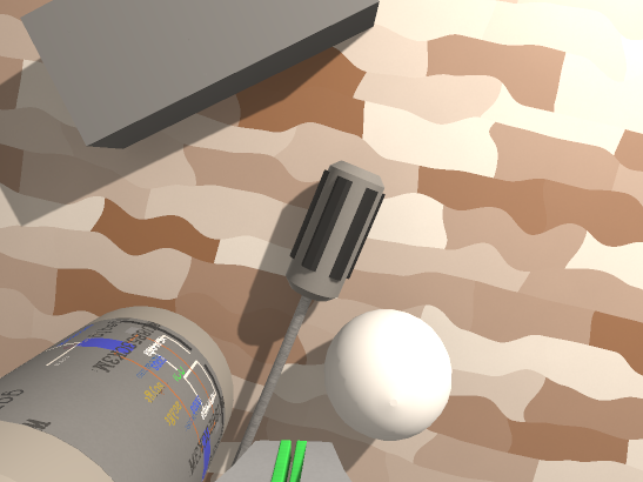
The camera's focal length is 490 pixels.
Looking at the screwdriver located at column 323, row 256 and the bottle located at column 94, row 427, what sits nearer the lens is the bottle.
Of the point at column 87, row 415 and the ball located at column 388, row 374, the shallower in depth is the point at column 87, row 415.
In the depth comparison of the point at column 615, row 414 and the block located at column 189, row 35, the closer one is the block located at column 189, row 35.
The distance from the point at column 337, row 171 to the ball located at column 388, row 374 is 7 cm.
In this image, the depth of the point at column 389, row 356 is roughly 15 cm.
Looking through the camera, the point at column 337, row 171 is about 16 cm away.
